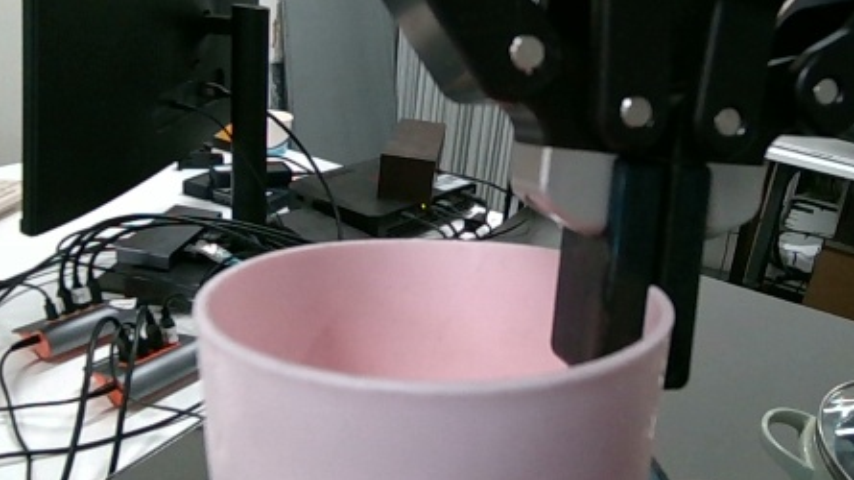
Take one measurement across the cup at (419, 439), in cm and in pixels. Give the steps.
Actual span ≈ 5.8 cm
Edges: (206, 439), (653, 439)
Apparent span = 653 - 206 = 447 px
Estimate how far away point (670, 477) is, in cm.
66.8
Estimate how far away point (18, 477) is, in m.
0.567
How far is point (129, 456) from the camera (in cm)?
60.0
